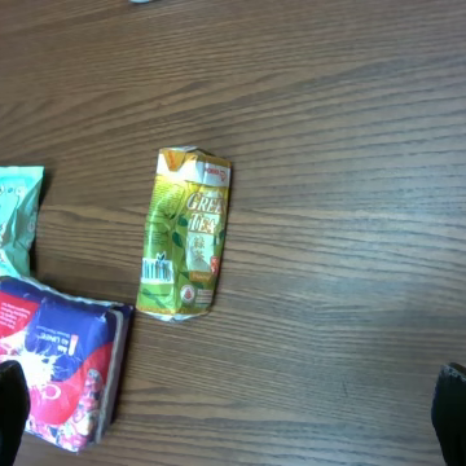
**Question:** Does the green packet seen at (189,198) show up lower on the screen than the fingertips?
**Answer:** no

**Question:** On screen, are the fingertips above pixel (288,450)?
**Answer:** yes

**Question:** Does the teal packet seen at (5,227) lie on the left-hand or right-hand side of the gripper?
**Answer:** left

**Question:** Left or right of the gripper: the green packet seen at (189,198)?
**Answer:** left

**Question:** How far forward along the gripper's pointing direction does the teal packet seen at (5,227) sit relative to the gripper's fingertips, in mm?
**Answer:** 316 millimeters

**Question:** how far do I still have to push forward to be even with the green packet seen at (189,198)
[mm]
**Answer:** 240 millimeters

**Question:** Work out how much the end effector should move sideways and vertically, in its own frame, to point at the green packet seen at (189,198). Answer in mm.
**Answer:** 32 millimeters to the left; 43 millimeters down

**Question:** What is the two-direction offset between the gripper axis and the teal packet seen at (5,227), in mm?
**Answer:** 229 millimeters to the left; 102 millimeters down

